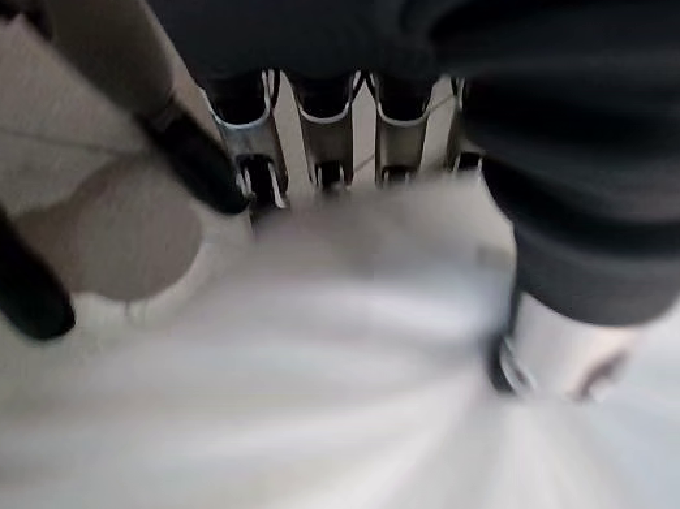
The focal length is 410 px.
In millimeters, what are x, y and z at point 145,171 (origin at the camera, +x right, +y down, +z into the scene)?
(-291, -123, 630)

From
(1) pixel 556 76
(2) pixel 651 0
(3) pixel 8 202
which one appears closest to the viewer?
(2) pixel 651 0

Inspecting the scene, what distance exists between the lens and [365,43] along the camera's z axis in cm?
8.0

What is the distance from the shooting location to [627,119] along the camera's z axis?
0.075 meters

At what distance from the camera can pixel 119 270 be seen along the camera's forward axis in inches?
23.83

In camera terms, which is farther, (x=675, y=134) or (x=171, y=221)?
(x=171, y=221)

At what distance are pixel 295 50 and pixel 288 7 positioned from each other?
2.4 centimetres

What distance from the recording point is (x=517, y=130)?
0.090 meters

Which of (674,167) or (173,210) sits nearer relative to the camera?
(674,167)

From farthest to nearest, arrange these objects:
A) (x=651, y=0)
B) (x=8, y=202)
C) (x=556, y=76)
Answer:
(x=8, y=202) → (x=556, y=76) → (x=651, y=0)

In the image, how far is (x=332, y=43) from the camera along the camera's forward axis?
87 mm

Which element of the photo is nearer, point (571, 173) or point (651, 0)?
point (651, 0)

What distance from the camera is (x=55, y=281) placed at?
0.556m

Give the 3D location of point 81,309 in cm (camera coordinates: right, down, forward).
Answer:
(-37.8, 8.1, 59.5)

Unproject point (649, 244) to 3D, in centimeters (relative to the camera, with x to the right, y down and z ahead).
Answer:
(7.2, -0.2, 9.6)

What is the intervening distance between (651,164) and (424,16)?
1.88 inches

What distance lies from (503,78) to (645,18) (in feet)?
0.090

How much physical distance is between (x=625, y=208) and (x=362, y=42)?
65mm

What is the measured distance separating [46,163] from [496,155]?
676 mm

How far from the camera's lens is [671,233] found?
0.088 m

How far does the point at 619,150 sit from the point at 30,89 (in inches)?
29.15

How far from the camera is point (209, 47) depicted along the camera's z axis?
0.114 meters

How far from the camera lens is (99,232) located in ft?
1.977
